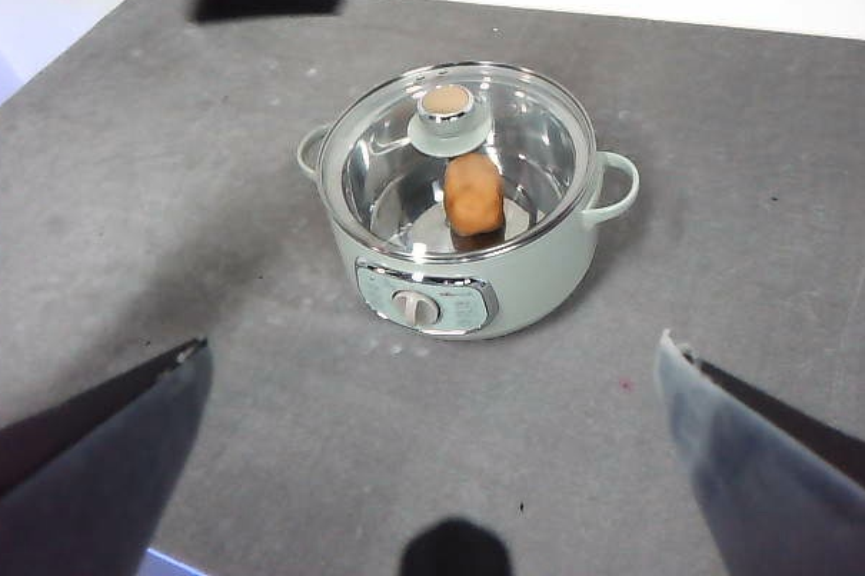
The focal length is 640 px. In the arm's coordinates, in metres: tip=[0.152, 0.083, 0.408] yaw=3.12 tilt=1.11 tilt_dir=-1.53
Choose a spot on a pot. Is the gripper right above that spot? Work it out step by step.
Pot: at (465, 265)
Going straight down, the gripper lands: below the picture
Gap right in the picture ≈ -0.015 m
Gap up in the picture ≈ 0.235 m
Picture right, in the arm's axes = (cos(yaw), sin(yaw)) = (cos(3.12), sin(3.12)) = (-1.000, 0.022)
Picture up, in the arm's axes = (-sin(yaw), cos(yaw)) = (-0.022, -1.000)
Move = gap right × picture right + gap up × picture up = -0.015 × (-1.000, 0.022) + 0.235 × (-0.022, -1.000) = (0.010, -0.235) m
Target = tip + move = (0.152, 0.083) + (0.010, -0.235) = (0.162, -0.152) m
Length of the move = √(0.010² + (-0.235)²) = 0.235 m
Lined up (within 0.02 m)? 0.235 ≥ 0.02, so no
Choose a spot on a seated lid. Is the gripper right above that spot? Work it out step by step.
Seated lid: at (461, 163)
Going straight down, the gripper lands: below the picture
Gap right in the picture ≈ -0.019 m
Gap up in the picture ≈ 0.354 m
Picture right, in the arm's axes = (cos(yaw), sin(yaw)) = (cos(3.12), sin(3.12)) = (-1.000, 0.022)
Picture up, in the arm's axes = (-sin(yaw), cos(yaw)) = (-0.022, -1.000)
Move = gap right × picture right + gap up × picture up = -0.019 × (-1.000, 0.022) + 0.354 × (-0.022, -1.000) = (0.011, -0.354) m
Target = tip + move = (0.152, 0.083) + (0.011, -0.354) = (0.163, -0.271) m
Length of the move = √(0.011² + (-0.354)²) = 0.354 m
Lined up (within 0.02 m)? 0.354 ≥ 0.02, so no
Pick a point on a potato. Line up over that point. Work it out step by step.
Potato: at (475, 193)
Going straight down, the gripper lands: below the picture
Gap right in the picture ≈ -0.007 m
Gap up in the picture ≈ 0.334 m
Picture right, in the arm's axes = (cos(yaw), sin(yaw)) = (cos(3.12), sin(3.12)) = (-1.000, 0.022)
Picture up, in the arm's axes = (-sin(yaw), cos(yaw)) = (-0.022, -1.000)
Move = gap right × picture right + gap up × picture up = -0.007 × (-1.000, 0.022) + 0.334 × (-0.022, -1.000) = (0.000, -0.334) m
Target = tip + move = (0.152, 0.083) + (0.000, -0.334) = (0.152, -0.251) m
Length of the move = √(0.000² + (-0.334)²) = 0.334 m
Lined up already (within 0.02 m)? 0.334 ≥ 0.02, so no
